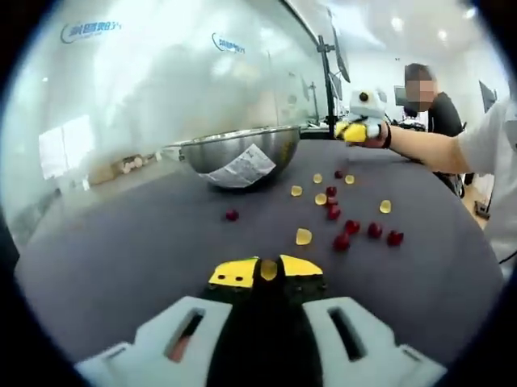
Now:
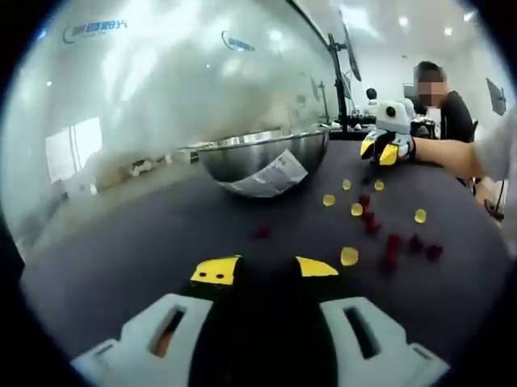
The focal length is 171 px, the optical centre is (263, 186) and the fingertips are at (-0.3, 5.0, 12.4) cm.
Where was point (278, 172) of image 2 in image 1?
[247, 164]
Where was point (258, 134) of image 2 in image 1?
[239, 131]
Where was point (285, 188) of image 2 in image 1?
[255, 179]
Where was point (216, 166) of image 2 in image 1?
[195, 159]
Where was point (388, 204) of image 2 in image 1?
[356, 195]
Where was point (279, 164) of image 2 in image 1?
[247, 157]
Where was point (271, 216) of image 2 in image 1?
[242, 205]
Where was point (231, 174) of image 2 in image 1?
[207, 166]
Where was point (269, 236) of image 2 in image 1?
[237, 223]
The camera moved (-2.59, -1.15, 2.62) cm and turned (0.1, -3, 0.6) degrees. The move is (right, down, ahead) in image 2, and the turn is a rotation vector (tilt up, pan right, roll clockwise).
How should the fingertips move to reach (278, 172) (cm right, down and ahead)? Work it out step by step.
Same point in image 1: (247, 164)
Lens distortion: small
With the camera's turn undone = (247, 164) rotated by (-0.1, 3, -0.6) degrees = (256, 165)
Disparity in x = 256 - 278 = -22 px
Pixels from centre = 256 - 263 = -7 px
Depth = (focal length * move right - pixels from centre * move ahead) / disparity = (171 * (-2.59) - (-7) * 2.62) / (-22) = (-442.89 - (-18.34)) / (-22) = -424.55 / (-22) = 19.3 cm
Right of the camera = (x - centre x) * depth / focal length = (278 - 263) * 19.3 / 171 = 1.7 cm
Down from the camera = (y - centre y) * depth / focal length = (172 - 186) * 19.3 / 171 = -1.6 cm
Offset = (right, down, depth) - fingertips = (1.7, -1.6, 19.3) - (-0.3, 5.0, 12.4) = (2.0, -6.6, 6.9) cm
Would the fingertips close on that exact spot? no
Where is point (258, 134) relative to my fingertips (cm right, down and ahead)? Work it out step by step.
Same point in image 1: (239, 131)
Lens distortion: too large to triangulate
Depth by eye ~ 33.4 cm
Right of the camera ~ -0.9 cm
Down from the camera ~ -10.6 cm
Offset = (right, down, depth) - fingertips = (-0.9, -10.6, 33.4) - (-0.3, 5.0, 12.4) = (-0.6, -15.6, 21.0) cm
Would the fingertips close on that exact spot? no
